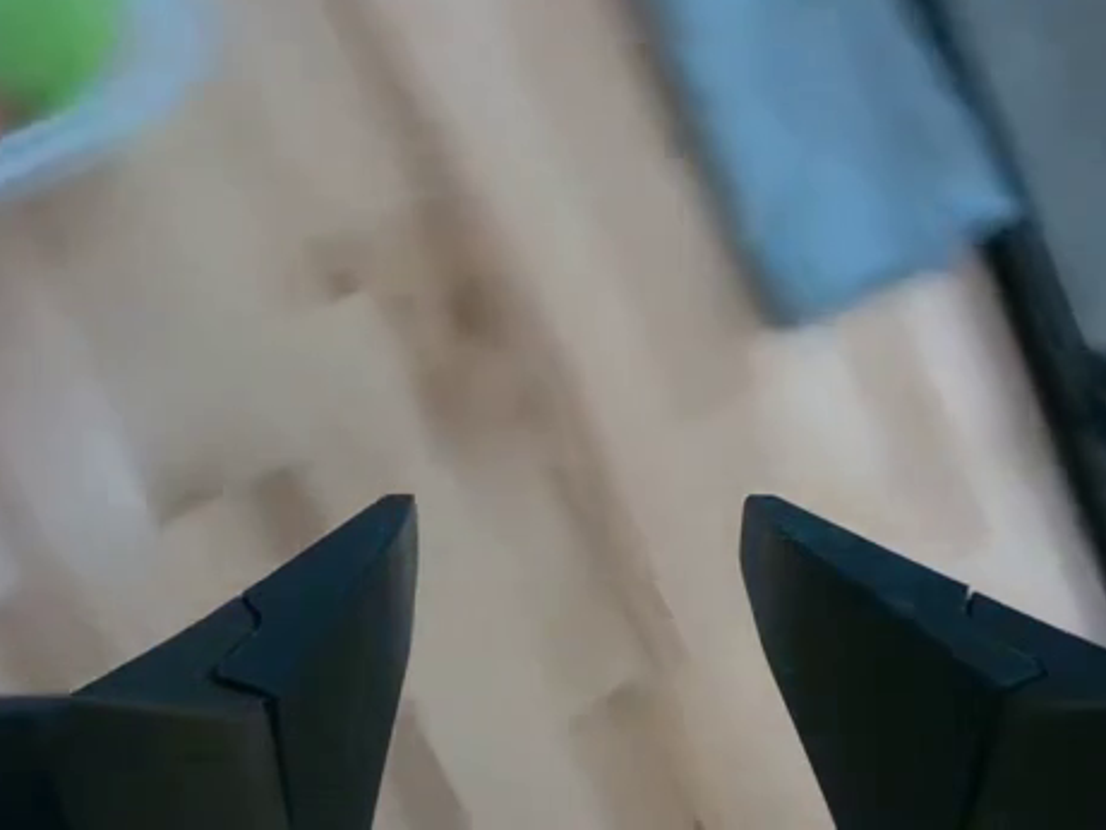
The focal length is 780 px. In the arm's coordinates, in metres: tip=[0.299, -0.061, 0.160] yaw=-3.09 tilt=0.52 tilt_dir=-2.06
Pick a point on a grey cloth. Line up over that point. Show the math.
Grey cloth: at (857, 183)
Going straight down, the gripper lands at: (413, 485)
Error right in the image: about 0.188 m
Error up in the image: about 0.128 m
Image right, in the arm's axes = (cos(yaw), sin(yaw)) = (cos(-3.09), sin(-3.09)) = (-0.999, -0.052)
Image up, in the arm's axes = (-sin(yaw), cos(yaw)) = (0.052, -0.999)
Move = error right * image right + error up * image up = 0.188 * (-0.999, -0.052) + 0.128 * (0.052, -0.999) = (-0.181, -0.138) m
Goal = tip + move = (0.299, -0.061) + (-0.181, -0.138) = (0.118, -0.199) m
Distance to move = sqrt((-0.181)^2 + (-0.138)^2) = 0.228 m
Already lined up (within 0.02 m)? 0.228 >= 0.02, so no
